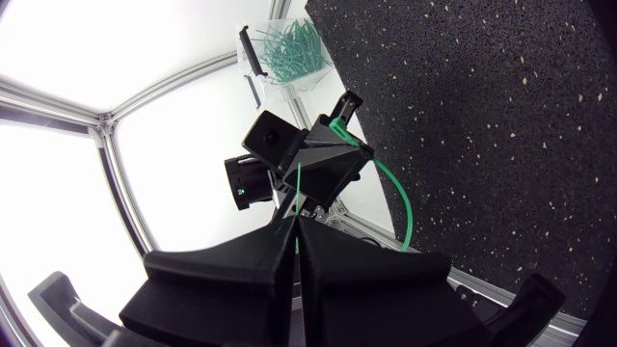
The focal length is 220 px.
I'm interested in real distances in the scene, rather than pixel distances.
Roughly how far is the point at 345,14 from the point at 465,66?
0.228m

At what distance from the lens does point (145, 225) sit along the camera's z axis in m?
0.684

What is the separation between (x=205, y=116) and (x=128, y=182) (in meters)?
0.418

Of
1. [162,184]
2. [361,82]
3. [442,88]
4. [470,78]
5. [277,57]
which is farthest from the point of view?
[162,184]

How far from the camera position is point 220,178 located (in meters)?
0.757

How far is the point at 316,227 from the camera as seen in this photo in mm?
86

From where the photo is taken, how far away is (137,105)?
646 mm

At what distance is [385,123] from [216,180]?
61.4 cm

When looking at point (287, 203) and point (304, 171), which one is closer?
point (304, 171)

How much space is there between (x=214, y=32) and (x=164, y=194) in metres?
0.596

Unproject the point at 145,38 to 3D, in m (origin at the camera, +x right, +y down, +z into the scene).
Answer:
(-0.401, -0.324, 0.394)

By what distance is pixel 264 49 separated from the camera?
1.426 ft

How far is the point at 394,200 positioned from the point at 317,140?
329 millimetres

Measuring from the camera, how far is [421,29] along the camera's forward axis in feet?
0.642

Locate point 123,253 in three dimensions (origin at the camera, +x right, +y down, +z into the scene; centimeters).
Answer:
(-66.0, 34.5, 57.2)

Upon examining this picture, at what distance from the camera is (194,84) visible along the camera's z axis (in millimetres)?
721

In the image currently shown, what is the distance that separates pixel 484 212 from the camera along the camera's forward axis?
0.205m

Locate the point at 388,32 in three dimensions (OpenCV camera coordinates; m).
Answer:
(0.125, -0.181, 0.248)

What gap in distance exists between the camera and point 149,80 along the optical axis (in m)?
0.606

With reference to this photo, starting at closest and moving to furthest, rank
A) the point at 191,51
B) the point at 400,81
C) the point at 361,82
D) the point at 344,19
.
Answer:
the point at 400,81 < the point at 344,19 < the point at 361,82 < the point at 191,51

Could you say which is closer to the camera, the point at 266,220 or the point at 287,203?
the point at 287,203

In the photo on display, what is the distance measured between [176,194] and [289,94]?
54.3 cm

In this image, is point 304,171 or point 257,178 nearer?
point 304,171
